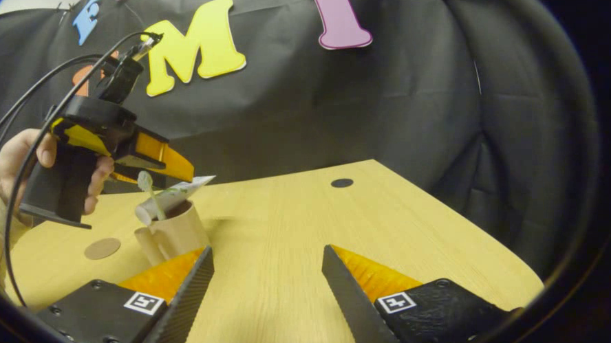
Which has the lower depth value, the surface at (153, 138) or the surface at (212, 192)? Tell me briefly. Answer: That's the surface at (153, 138).
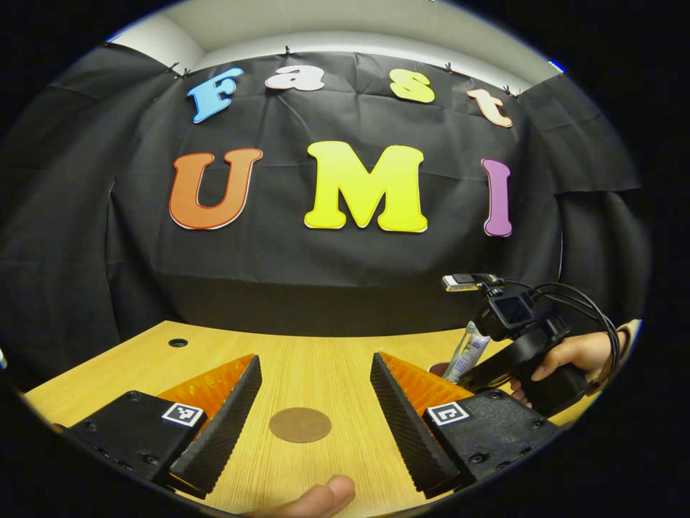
Which has the lower depth value, the surface at (259, 208) or the surface at (423, 149)? Tell me briefly. Answer: That's the surface at (259, 208).
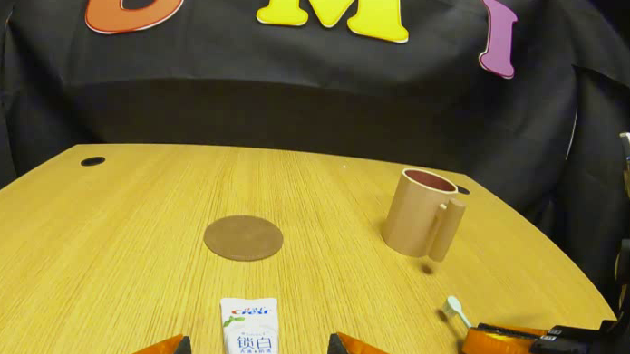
Which has the lower depth value, the surface at (392, 98) or the surface at (122, 234)? Tell me briefly. Answer: That's the surface at (122, 234).
